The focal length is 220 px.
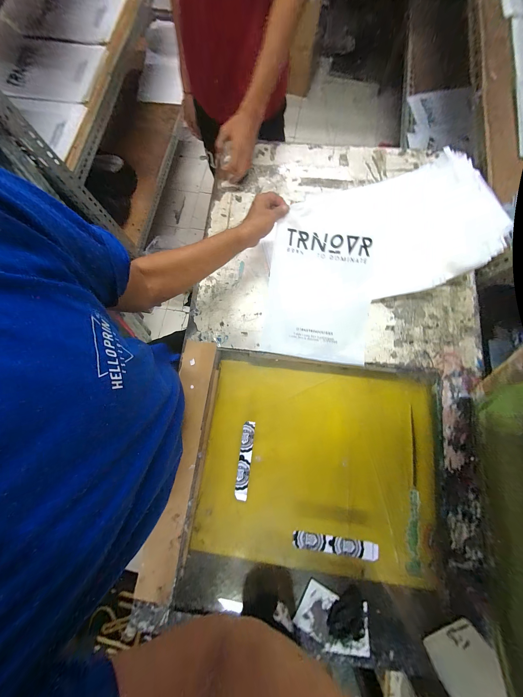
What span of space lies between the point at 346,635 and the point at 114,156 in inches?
66.85

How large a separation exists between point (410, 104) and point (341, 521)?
175.6 centimetres

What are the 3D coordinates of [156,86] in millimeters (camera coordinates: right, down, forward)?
(-590, -1469, 1232)

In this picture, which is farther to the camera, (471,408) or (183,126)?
(183,126)

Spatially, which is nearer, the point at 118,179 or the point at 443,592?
the point at 443,592

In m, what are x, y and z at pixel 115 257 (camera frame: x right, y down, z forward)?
(-0.171, -0.106, 0.258)

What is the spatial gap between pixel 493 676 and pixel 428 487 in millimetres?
244

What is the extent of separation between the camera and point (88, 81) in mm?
725

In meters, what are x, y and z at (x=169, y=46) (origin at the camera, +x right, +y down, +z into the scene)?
(-0.498, -1.638, 1.193)

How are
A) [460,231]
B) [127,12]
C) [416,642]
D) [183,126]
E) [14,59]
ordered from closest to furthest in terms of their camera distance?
[416,642], [460,231], [14,59], [127,12], [183,126]

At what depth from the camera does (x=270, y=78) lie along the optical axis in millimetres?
505

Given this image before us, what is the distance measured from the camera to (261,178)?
62.8 centimetres

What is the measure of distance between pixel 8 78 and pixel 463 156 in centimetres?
136.9

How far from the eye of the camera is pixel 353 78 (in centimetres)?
157.7

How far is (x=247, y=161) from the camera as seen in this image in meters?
0.577

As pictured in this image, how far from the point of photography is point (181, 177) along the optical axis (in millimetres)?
1578

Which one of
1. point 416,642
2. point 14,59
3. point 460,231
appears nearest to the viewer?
point 416,642

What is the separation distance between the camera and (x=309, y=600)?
42.4 cm

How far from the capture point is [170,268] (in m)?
0.390

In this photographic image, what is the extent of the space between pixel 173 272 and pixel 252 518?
550 millimetres

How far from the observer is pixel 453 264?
514 mm

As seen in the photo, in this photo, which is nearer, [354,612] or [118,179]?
[354,612]

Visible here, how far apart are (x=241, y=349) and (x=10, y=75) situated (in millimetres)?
1171
